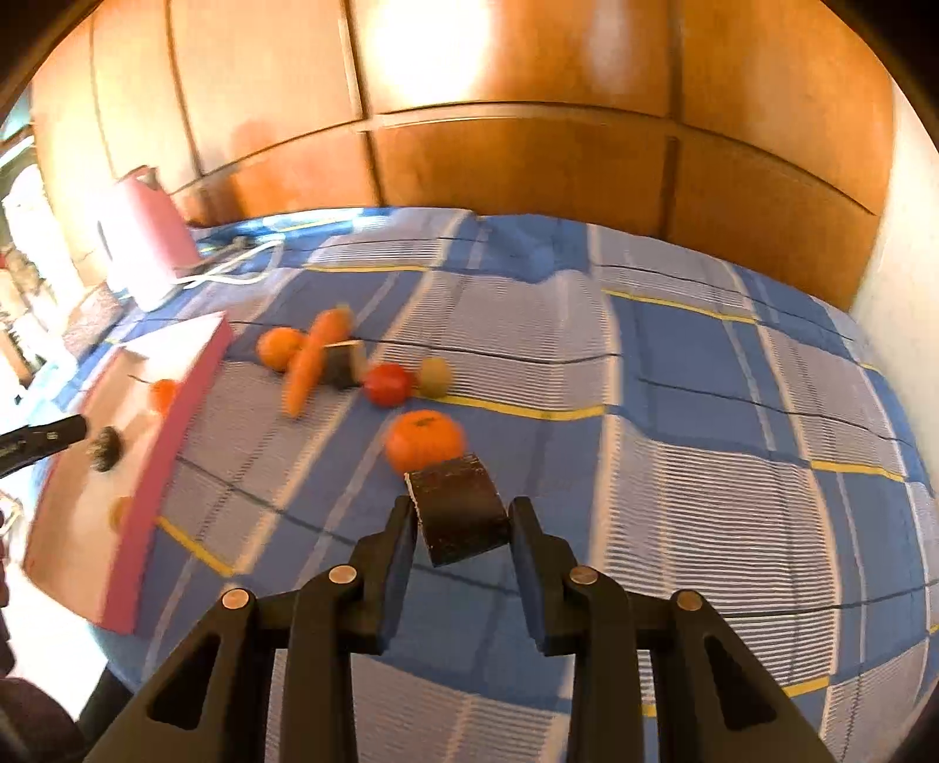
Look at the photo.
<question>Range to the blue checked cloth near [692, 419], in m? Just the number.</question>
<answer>0.206</answer>
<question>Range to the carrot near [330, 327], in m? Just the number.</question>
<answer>0.262</answer>
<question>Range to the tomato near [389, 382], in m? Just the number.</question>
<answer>0.222</answer>
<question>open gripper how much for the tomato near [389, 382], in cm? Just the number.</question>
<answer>3.1</answer>
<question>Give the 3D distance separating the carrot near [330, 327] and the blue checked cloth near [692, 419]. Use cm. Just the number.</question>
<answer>27.1</answer>
